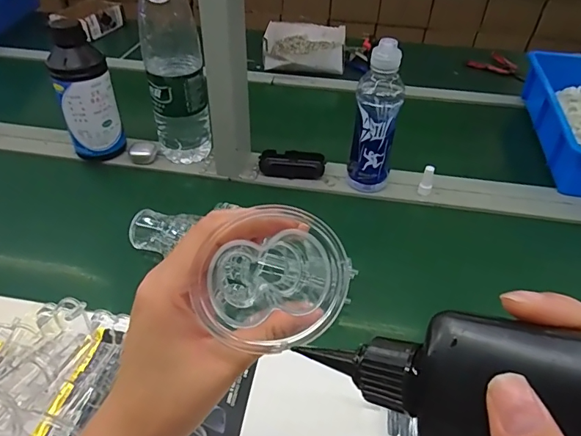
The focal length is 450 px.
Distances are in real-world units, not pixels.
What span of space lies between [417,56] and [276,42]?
14.50 inches

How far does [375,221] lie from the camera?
755mm

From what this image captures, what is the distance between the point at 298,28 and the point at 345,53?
0.165 metres

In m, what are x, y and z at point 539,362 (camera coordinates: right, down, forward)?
(0.077, 0.045, 0.139)

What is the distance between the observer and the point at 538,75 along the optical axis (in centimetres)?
91.9

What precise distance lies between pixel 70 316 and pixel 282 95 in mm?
777

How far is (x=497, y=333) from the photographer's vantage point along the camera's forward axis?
148mm

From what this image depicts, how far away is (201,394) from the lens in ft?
0.699

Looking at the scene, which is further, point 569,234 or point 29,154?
point 29,154

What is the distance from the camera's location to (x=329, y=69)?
1071 millimetres

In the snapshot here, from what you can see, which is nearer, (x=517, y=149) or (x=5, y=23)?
(x=517, y=149)

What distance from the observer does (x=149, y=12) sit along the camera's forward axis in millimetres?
642

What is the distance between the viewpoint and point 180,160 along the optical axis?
792 mm

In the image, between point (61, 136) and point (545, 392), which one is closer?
point (545, 392)

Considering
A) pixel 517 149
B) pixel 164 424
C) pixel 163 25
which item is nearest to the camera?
pixel 164 424

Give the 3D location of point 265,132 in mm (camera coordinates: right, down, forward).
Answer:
(-61, -214, 1126)

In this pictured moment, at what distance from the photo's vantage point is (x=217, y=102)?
26.26 inches

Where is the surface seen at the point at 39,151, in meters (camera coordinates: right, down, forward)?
(-0.469, -0.124, 0.841)

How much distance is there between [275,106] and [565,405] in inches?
40.39

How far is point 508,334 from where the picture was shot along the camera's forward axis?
0.480ft

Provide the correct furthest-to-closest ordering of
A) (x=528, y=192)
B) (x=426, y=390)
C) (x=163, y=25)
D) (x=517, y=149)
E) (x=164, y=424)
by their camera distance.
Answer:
(x=517, y=149)
(x=528, y=192)
(x=163, y=25)
(x=164, y=424)
(x=426, y=390)

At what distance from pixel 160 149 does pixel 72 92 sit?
0.548 feet

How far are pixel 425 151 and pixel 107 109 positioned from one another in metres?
0.686
